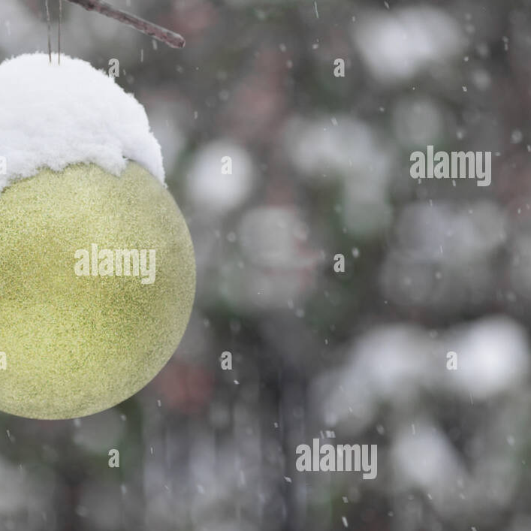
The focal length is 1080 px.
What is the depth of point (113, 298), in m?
0.290
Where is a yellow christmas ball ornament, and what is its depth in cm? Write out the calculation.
Position in the image: (52, 245)
Endpoints: (40, 54), (57, 417)
Apparent size = √((57 - 40)² + (417 - 54)²) = 363 px
Real size ≈ 10.0 cm
Distance = focal length · real size / apparent size = 1080 · 10.0 / 363 = 29.8 cm
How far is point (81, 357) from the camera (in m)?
0.292
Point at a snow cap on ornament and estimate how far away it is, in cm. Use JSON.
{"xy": [40, 125], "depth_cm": 29.9}
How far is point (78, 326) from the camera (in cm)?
29.0
